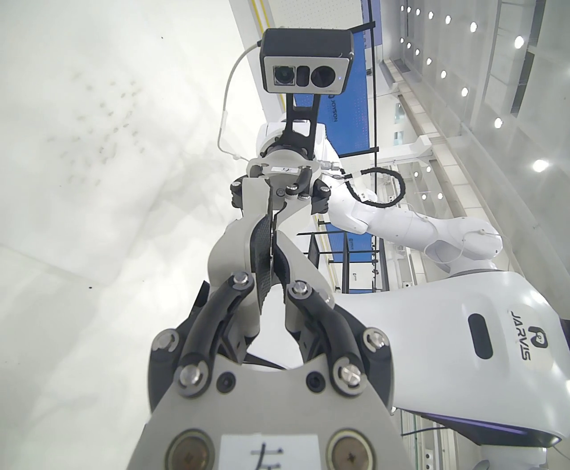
distance from camera to the spot at (498, 78): 3.8 meters.
distance from camera to the spot at (173, 321): 0.3 meters.
distance from camera to the spot at (249, 301): 0.1 meters.
distance from camera to the spot at (460, 44): 4.4 meters.
distance from camera to the spot at (353, 131): 3.0 meters.
